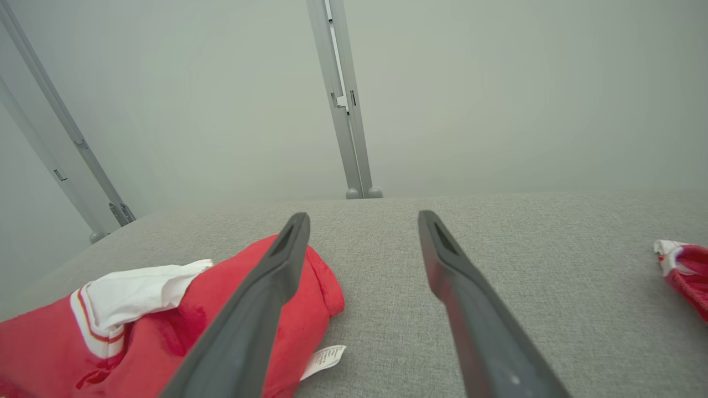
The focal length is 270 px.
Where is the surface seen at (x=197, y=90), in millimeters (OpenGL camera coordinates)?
(-449, 308, -770)

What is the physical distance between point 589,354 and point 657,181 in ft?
2.129

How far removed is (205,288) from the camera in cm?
22.5

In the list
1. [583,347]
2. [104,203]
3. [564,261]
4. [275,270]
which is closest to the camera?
[275,270]

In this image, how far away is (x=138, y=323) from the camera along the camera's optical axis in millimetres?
206

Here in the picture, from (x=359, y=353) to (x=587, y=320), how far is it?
0.585 feet

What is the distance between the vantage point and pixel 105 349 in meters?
0.196

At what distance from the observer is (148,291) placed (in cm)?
22.0

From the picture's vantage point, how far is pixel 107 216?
3.704 ft

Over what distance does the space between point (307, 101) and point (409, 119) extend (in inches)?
10.42

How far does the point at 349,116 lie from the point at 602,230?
55.0 cm

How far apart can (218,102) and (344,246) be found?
66.4 centimetres

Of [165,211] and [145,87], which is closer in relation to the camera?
[165,211]

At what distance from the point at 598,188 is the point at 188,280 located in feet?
2.637

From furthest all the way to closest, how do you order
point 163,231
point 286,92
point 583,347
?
1. point 286,92
2. point 163,231
3. point 583,347

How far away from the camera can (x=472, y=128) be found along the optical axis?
2.054 ft

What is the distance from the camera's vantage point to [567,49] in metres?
0.510

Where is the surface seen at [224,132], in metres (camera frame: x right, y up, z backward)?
(-0.388, 0.195, -0.814)

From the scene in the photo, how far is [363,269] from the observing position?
0.295 metres

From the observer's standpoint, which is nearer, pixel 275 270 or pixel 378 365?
pixel 275 270

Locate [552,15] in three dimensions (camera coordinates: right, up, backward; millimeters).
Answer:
(372, 343, -493)

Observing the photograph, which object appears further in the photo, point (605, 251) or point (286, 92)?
point (286, 92)

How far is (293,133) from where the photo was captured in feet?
2.486
